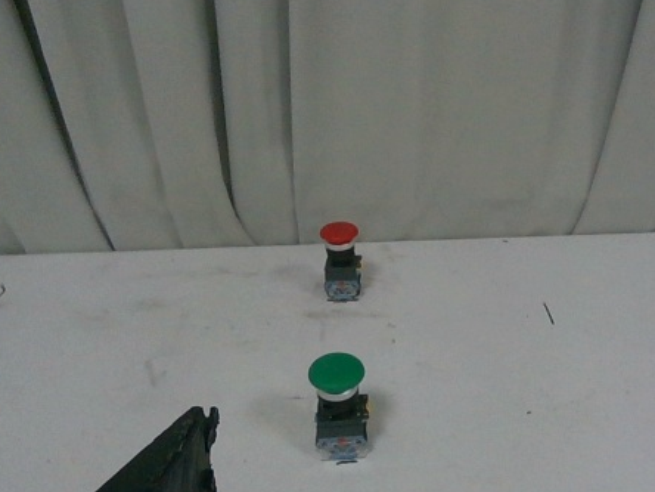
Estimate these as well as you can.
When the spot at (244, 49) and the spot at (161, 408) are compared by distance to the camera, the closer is the spot at (161, 408).
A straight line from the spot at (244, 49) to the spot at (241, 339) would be 0.279 m long.
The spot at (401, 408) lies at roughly 0.465 m from the camera.
